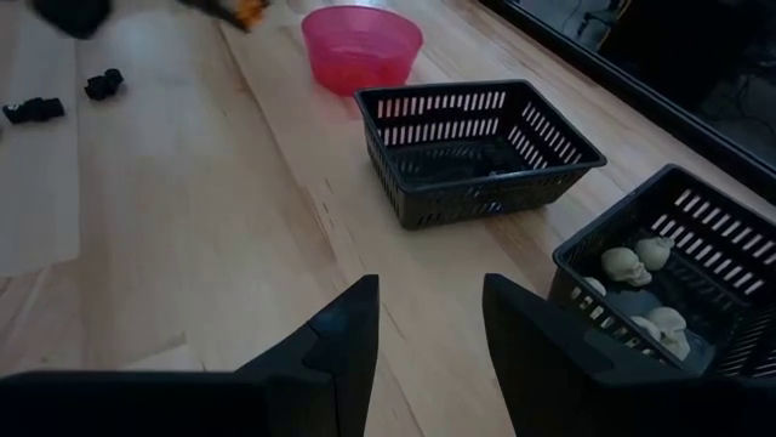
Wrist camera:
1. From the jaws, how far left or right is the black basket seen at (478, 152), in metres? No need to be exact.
0.06 metres to the right
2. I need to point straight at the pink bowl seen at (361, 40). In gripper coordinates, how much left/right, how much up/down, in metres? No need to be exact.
0.04 metres to the left / 0.09 metres up
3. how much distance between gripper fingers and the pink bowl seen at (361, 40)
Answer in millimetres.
388 millimetres
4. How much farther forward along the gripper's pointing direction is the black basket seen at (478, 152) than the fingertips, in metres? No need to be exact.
0.24 metres
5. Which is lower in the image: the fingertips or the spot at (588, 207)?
the fingertips
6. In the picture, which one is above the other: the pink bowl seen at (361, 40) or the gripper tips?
the pink bowl seen at (361, 40)
